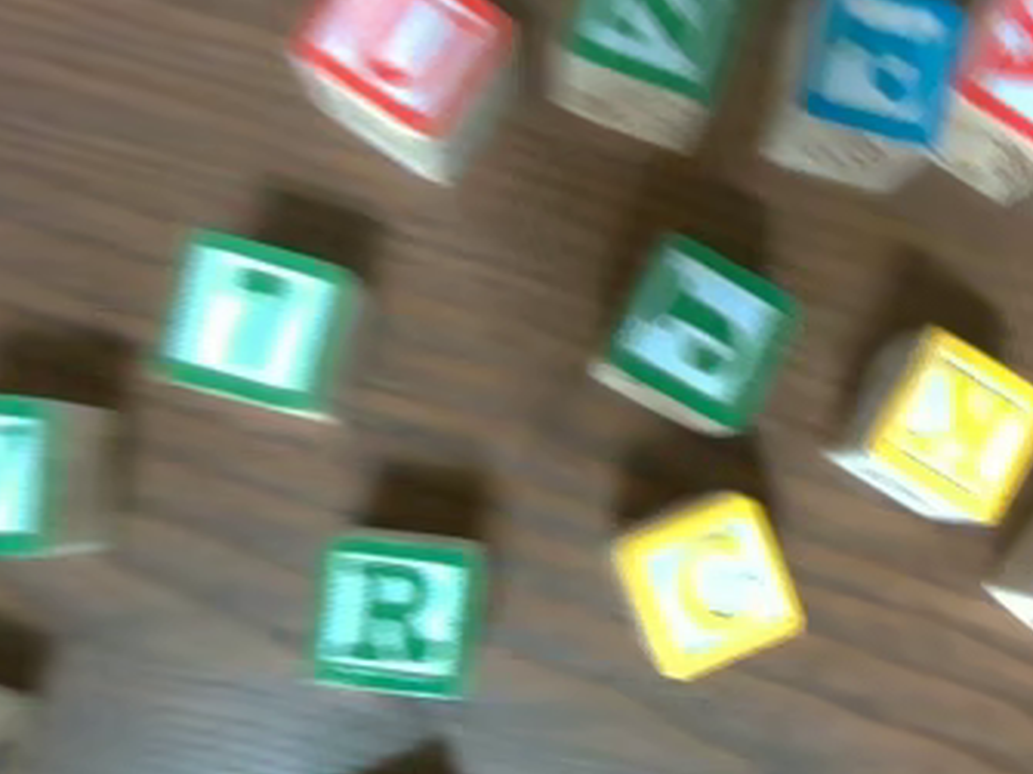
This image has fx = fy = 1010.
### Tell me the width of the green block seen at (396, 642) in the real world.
3.0 centimetres

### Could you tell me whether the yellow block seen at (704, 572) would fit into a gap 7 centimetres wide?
yes

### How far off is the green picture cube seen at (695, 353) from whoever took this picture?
20.0 centimetres

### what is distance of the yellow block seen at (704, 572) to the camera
20.1 centimetres

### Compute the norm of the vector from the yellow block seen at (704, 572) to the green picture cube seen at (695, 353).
4.4 centimetres

